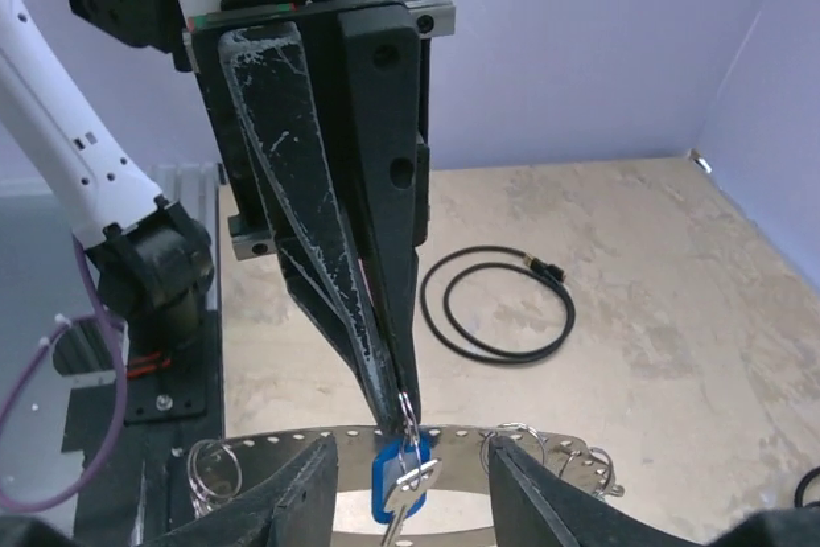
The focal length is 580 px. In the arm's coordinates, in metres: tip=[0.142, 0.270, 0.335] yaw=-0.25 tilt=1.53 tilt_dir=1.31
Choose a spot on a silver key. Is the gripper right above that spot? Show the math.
Silver key: pixel (408, 489)
Going straight down, the gripper lands at: (400, 515)
Gap right in the image: about 0.002 m
Gap up in the image: about 0.009 m
Image right, in the arm's axes = (cos(yaw), sin(yaw)) = (cos(-0.25), sin(-0.25)) = (0.969, -0.247)
Image up, in the arm's axes = (-sin(yaw), cos(yaw)) = (0.247, 0.969)
Move = gap right * image right + gap up * image up = 0.002 * (0.969, -0.247) + 0.009 * (0.247, 0.969) = (0.004, 0.008) m
Goal = tip + move = (0.142, 0.270) + (0.004, 0.008) = (0.146, 0.278) m
Length of the move = sqrt(0.004^2 + 0.008^2) = 0.009 m
Lined up (within 0.02 m)? 0.009 < 0.02, so yes
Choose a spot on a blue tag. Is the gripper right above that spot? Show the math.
Blue tag: pixel (384, 465)
Going straight down, the gripper lands at: (400, 515)
Gap right in the image: about -0.006 m
Gap up in the image: about 0.013 m
Image right, in the arm's axes = (cos(yaw), sin(yaw)) = (cos(-0.25), sin(-0.25)) = (0.969, -0.247)
Image up, in the arm's axes = (-sin(yaw), cos(yaw)) = (0.247, 0.969)
Move = gap right * image right + gap up * image up = -0.006 * (0.969, -0.247) + 0.013 * (0.247, 0.969) = (-0.003, 0.014) m
Goal = tip + move = (0.142, 0.270) + (-0.003, 0.014) = (0.139, 0.284) m
Length of the move = sqrt((-0.003)^2 + 0.014^2) = 0.014 m
Lined up (within 0.02 m)? 0.014 < 0.02, so yes
